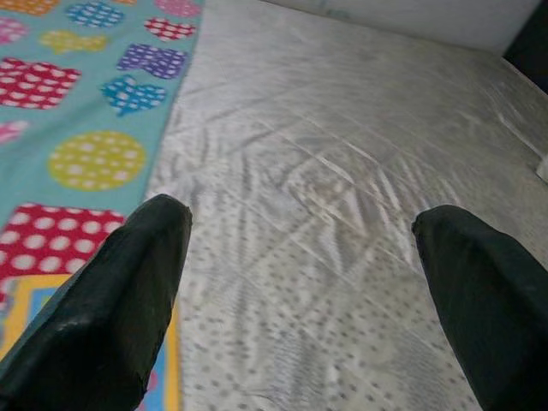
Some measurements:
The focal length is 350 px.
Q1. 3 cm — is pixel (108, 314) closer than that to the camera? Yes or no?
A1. no

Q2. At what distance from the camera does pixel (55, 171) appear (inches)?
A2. 19.1 in

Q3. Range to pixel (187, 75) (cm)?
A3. 75.0 cm

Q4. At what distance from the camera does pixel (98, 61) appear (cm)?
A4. 69.9 cm

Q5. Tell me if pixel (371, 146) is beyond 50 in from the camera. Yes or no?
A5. no

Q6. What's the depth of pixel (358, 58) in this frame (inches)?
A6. 41.5 in

